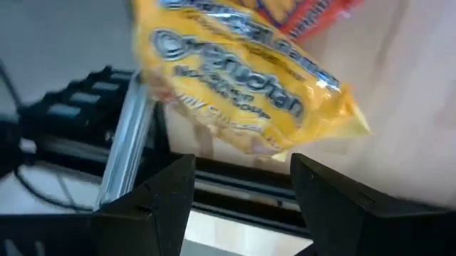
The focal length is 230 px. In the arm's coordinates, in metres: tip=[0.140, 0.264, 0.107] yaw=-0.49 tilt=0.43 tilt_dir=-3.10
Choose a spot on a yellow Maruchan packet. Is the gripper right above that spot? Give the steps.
Yellow Maruchan packet: at (246, 84)
Spot straight below the gripper: (268, 124)
Offset right in the picture ≈ -0.015 m
Offset up in the picture ≈ 0.025 m
Picture right, in the arm's axes = (cos(yaw), sin(yaw)) = (cos(-0.49), sin(-0.49)) = (0.882, -0.471)
Picture up, in the arm's axes = (-sin(yaw), cos(yaw)) = (0.471, 0.882)
Move = offset right × picture right + offset up × picture up = -0.015 × (0.882, -0.471) + 0.025 × (0.471, 0.882) = (-0.001, 0.029) m
Goal = tip + move = (0.140, 0.264) + (-0.001, 0.029) = (0.139, 0.293) m
Distance to move = √((-0.001)² + 0.029²) = 0.029 m
Lined up (within 0.02 m)? 0.029 ≥ 0.02, so no
